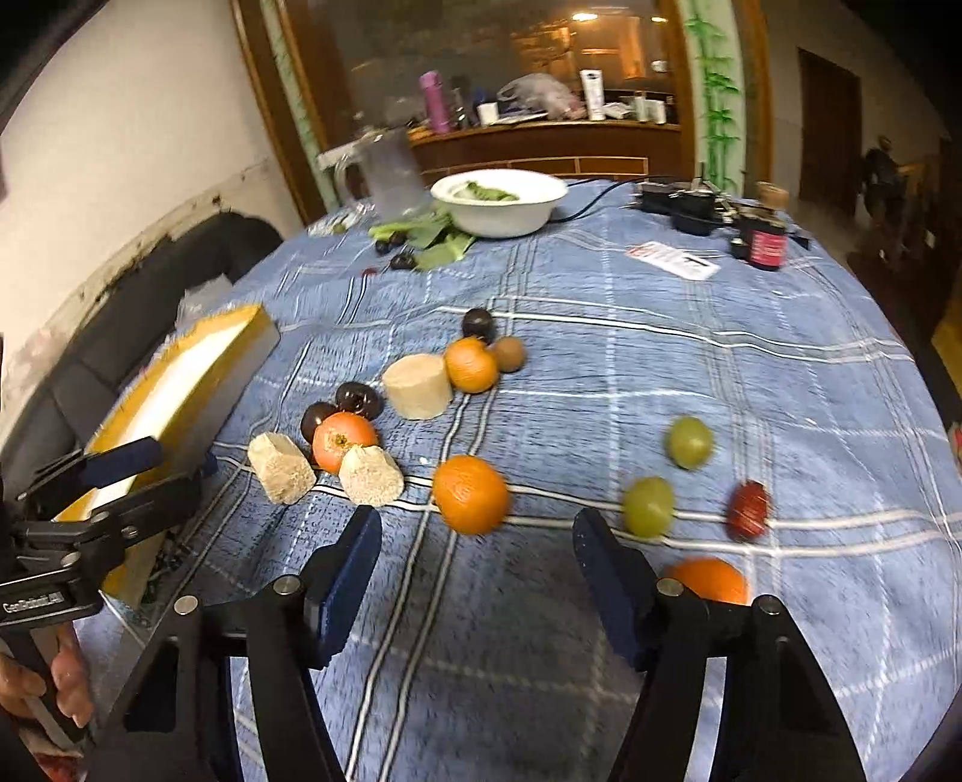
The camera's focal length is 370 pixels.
After exchanging the positions of the small brown fruit at <509, 351> and the wrinkled red date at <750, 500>, would the camera see the wrinkled red date as the nearer of the two? no
If a zoomed-in crop is centered on the wrinkled red date and I want it on the orange at <472, 498> instead, which way do I slide the crop, left or right? left
Panning a tight window horizontally from the orange at <472, 498> toward the wrinkled red date: is that a pan to the right or left? right
Towing the wrinkled red date and the small brown fruit at <509, 351> away from the lens together, is the wrinkled red date the trailing one? yes
